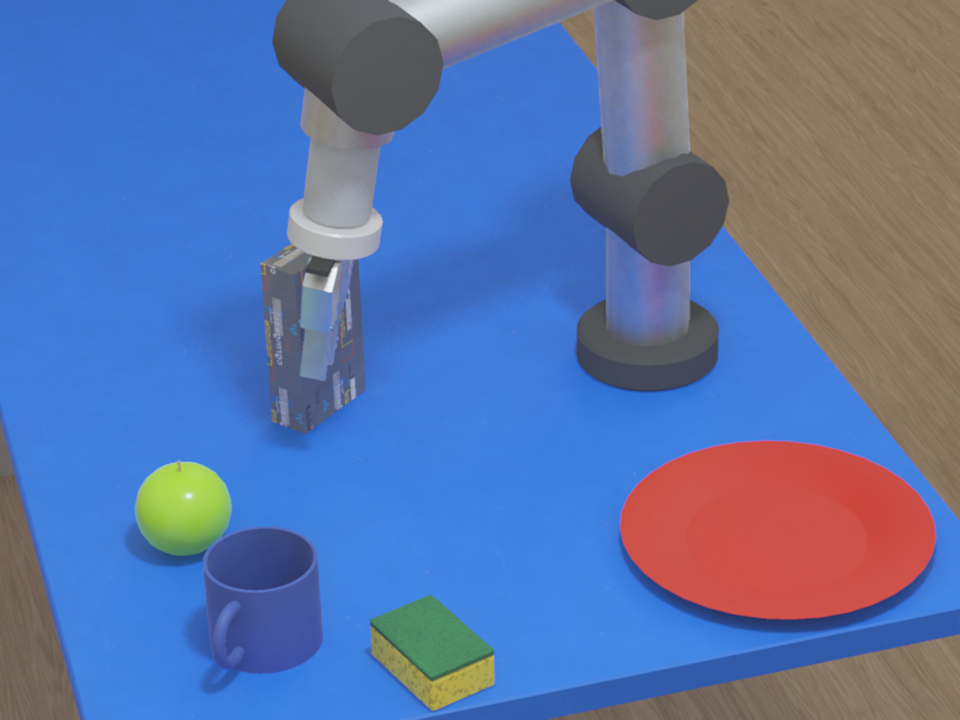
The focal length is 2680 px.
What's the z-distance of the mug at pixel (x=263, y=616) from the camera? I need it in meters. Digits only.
2.11
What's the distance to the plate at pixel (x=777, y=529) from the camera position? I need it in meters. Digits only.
2.29
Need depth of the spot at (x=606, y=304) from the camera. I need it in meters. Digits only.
2.51
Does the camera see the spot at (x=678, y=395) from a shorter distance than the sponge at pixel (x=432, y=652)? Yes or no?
No
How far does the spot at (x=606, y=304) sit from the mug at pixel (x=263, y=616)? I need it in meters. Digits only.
0.56
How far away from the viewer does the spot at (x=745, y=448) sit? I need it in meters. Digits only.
2.38
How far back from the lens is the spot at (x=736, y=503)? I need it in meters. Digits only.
2.32
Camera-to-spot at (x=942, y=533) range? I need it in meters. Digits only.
2.28
